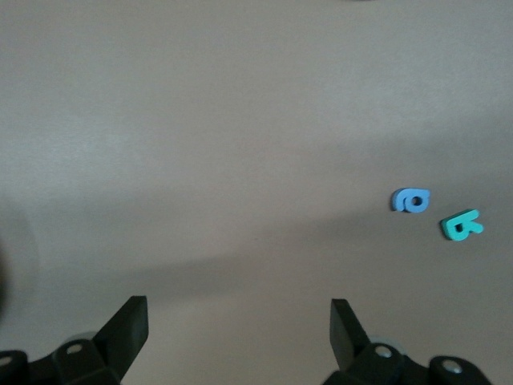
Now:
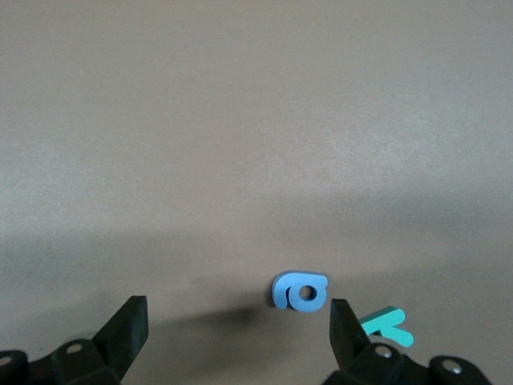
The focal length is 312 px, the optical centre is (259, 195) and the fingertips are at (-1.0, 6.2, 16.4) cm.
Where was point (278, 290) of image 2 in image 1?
[398, 200]
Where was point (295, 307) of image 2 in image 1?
[409, 210]
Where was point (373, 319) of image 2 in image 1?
[457, 217]
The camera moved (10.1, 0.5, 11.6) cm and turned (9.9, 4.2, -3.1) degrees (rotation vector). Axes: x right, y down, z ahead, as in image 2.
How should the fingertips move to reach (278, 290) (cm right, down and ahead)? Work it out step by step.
In image 1: (398, 200)
Lens distortion: small
Corrected for the turn = (398, 200) rotated by (-9.9, -4.2, 3.1) degrees = (372, 261)
Disparity in x = 372 - 278 = 94 px
Pixels from centre = 372 - 259 = 113 px
Depth = (focal length * move right - pixels from centre * move ahead) / disparity = (312 * 10.1 - 113 * 11.6) / 94 = (3151.2 - 1310.8) / 94 = 1840.4 / 94 = 19.6 cm
Right of the camera = (x - centre x) * depth / focal length = (278 - 259) * 19.6 / 312 = 1.2 cm
Down from the camera = (y - centre y) * depth / focal length = (290 - 195) * 19.6 / 312 = 6.0 cm
From the fingertips = (right, down, depth) - fingertips = (1.2, 6.0, 19.6) - (-1.0, 6.2, 16.4) = (2.2, -0.2, 3.2) cm
If I closed now, would that point be between the fingertips? no
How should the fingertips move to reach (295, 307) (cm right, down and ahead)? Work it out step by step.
In image 1: (409, 210)
Lens distortion: small
Corrected for the turn = (409, 210) rotated by (-9.9, -4.2, 3.1) degrees = (383, 271)
Disparity in x = 383 - 295 = 88 px
Pixels from centre = 383 - 259 = 124 px
Depth = (focal length * move right - pixels from centre * move ahead) / disparity = (312 * 10.1 - 124 * 11.6) / 88 = (3151.2 - 1438.4) / 88 = 1712.8 / 88 = 19.5 cm
Right of the camera = (x - centre x) * depth / focal length = (295 - 259) * 19.5 / 312 = 2.2 cm
Down from the camera = (y - centre y) * depth / focal length = (307 - 195) * 19.5 / 312 = 7.0 cm
From the fingertips = (right, down, depth) - fingertips = (2.2, 7.0, 19.5) - (-1.0, 6.2, 16.4) = (3.2, 0.8, 3.1) cm
If I closed now, would that point be between the fingertips? no
